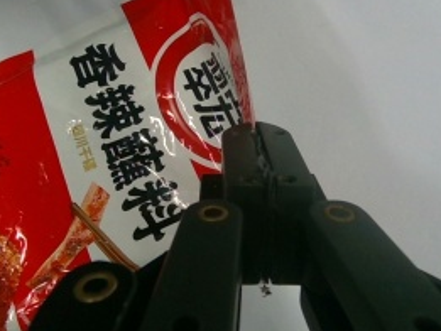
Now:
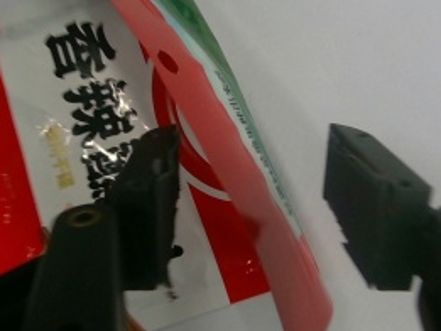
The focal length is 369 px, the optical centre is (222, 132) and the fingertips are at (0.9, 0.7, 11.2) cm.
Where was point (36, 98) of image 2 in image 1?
[64, 105]
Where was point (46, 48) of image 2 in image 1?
[71, 66]
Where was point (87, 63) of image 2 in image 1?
[102, 74]
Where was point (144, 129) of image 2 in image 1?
[151, 120]
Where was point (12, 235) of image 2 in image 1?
[47, 211]
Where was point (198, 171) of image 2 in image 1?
[198, 150]
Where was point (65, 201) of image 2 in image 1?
[89, 181]
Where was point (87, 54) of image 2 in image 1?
[102, 68]
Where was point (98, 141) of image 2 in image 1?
[114, 132]
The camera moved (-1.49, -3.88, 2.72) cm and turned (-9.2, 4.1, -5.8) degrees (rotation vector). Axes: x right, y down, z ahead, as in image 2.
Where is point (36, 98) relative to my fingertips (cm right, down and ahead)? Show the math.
In image 1: (64, 105)
Lens distortion: small
With the camera's turn undone = (64, 105) rotated by (9.2, -4.1, 5.8) degrees = (33, 24)
Parallax in y = 24 - 98 = -74 px
Pixels from centre = 24 - 132 = -108 px
Depth = (focal length * move down - pixels from centre * move ahead) / parallax = (369 * (-3.88) - (-108) * 2.72) / (-74) = (-1431.72 - (-293.76)) / (-74) = -1137.96 / (-74) = 15.4 cm
Right of the camera = (x - centre x) * depth / focal length = (36 - 222) * 15.4 / 369 = -7.8 cm
Down from the camera = (y - centre y) * depth / focal length = (98 - 132) * 15.4 / 369 = -1.4 cm
Offset = (right, down, depth) - fingertips = (-7.8, -1.4, 15.4) - (0.9, 0.7, 11.2) = (-8.7, -2.1, 4.2) cm
Between the fingers? no
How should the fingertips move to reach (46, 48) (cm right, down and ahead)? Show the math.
In image 1: (71, 66)
Lens distortion: small
With the camera's turn undone = (71, 66) rotated by (9.2, -4.1, 5.8) degrees = (42, -19)
Parallax in y = -19 - 48 = -67 px
Pixels from centre = -19 - 132 = -151 px
Depth = (focal length * move down - pixels from centre * move ahead) / parallax = (369 * (-3.88) - (-151) * 2.72) / (-67) = (-1431.72 - (-410.72)) / (-67) = -1021 / (-67) = 15.2 cm
Right of the camera = (x - centre x) * depth / focal length = (46 - 222) * 15.2 / 369 = -7.2 cm
Down from the camera = (y - centre y) * depth / focal length = (48 - 132) * 15.2 / 369 = -3.5 cm
Offset = (right, down, depth) - fingertips = (-7.2, -3.5, 15.2) - (0.9, 0.7, 11.2) = (-8.1, -4.2, 4.0) cm
Between the fingers? no
